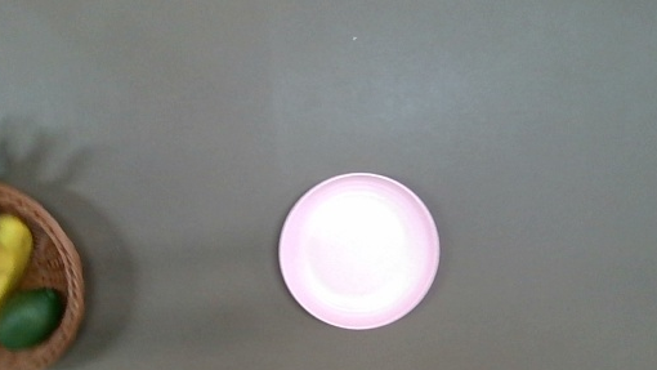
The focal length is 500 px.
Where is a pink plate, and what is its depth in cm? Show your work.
Pixel: (360, 236)
Opposite edges: (280, 251), (438, 251)
Size in the image = 438 - 280 = 158 px
Actual size ≈ 19.8 cm
Distance from the camera = focal length * actual size / size in the image = 500 * 19.8 / 158 = 62.7 cm
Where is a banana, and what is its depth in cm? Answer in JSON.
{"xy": [10, 236], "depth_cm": 55.6}
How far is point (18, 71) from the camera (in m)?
0.598
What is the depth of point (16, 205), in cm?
55.8
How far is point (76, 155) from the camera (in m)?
0.615
